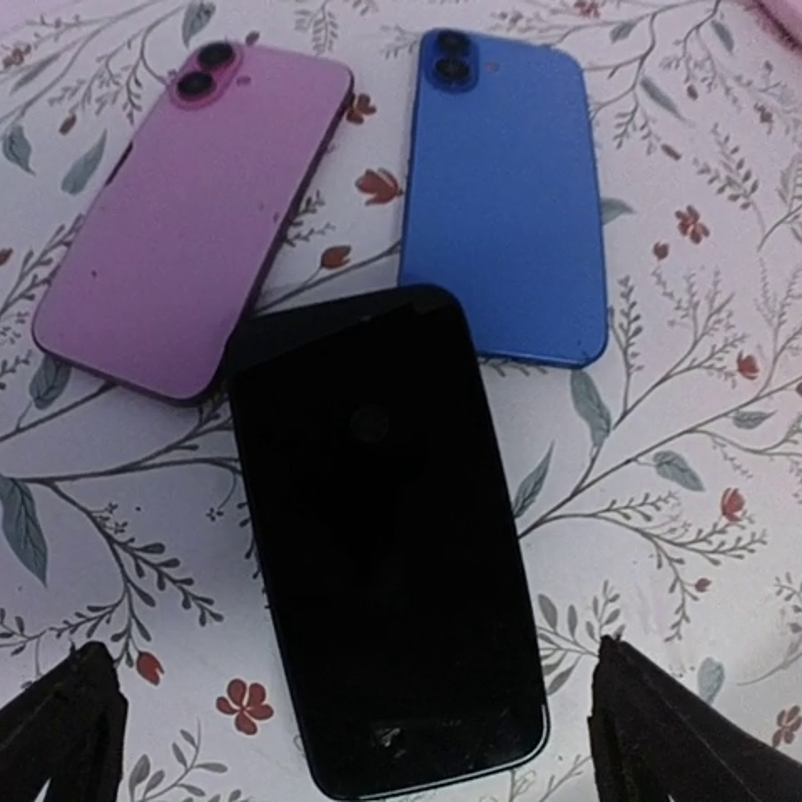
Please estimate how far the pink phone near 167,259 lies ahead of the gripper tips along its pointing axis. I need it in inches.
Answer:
4.6 inches.
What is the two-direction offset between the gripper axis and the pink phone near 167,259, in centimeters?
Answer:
6.2 centimeters left, 5.0 centimeters up.
